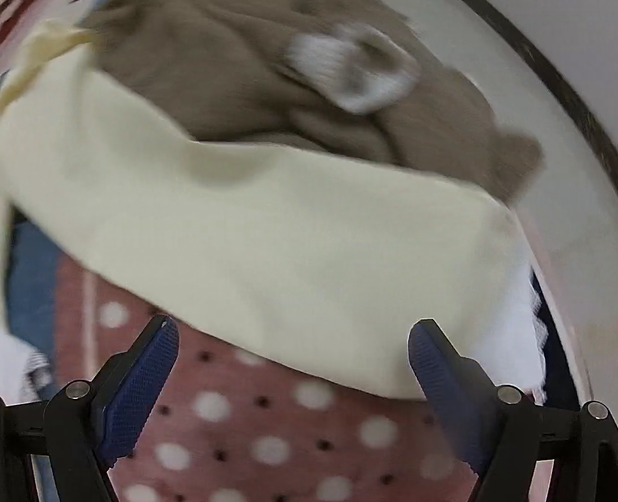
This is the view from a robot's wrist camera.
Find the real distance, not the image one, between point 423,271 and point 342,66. 4.3 inches
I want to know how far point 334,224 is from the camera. 7.0 inches
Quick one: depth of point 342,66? 6.3 inches
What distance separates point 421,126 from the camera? 6.3 inches
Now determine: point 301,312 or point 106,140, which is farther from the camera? point 106,140
